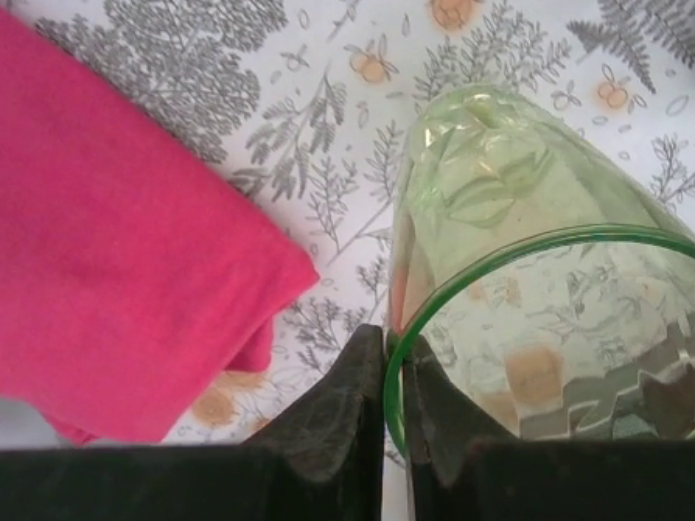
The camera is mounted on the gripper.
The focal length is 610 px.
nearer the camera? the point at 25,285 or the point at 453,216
the point at 453,216
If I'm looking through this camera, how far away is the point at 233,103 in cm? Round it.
29 centimetres
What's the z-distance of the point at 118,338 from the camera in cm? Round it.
33 centimetres
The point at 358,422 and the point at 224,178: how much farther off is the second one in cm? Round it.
23 centimetres
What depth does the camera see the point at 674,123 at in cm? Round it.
26 centimetres
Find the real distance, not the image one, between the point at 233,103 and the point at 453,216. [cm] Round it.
17 centimetres
